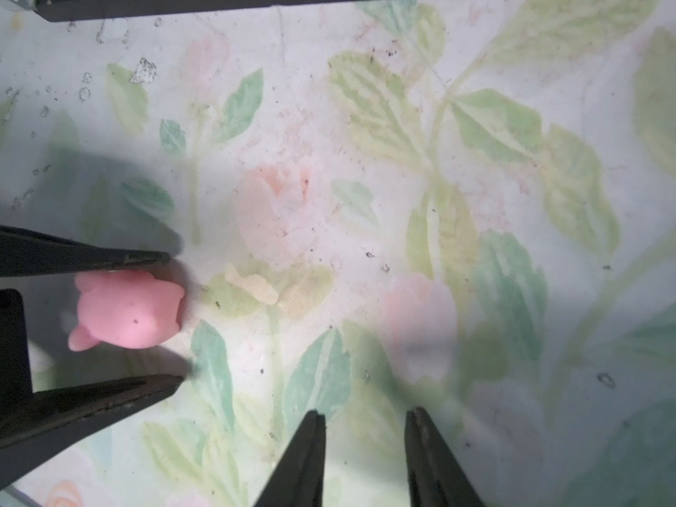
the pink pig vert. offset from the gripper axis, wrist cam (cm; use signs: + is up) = 1.1
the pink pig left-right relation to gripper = left
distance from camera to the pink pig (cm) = 12.8
